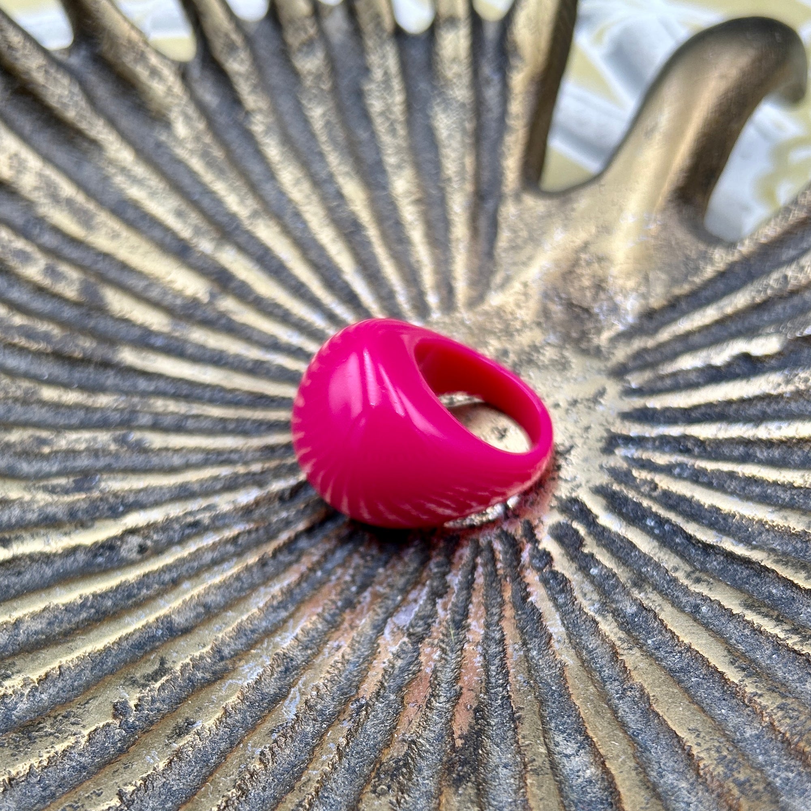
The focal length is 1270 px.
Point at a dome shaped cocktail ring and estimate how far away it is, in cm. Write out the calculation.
Position in the image: (408, 425)
Opposite edges: (294, 401), (547, 460)
Span in pixels = √((547 − 294)² + (460 − 401)²) = 260 px
True span ≈ 2.9 cm
Depth = focal length × true span ÷ span in pixels = 1270 × 2.9 ÷ 260 = 14.2 cm
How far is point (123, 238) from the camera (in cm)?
16.6
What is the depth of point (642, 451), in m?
0.154
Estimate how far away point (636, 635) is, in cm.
13.7
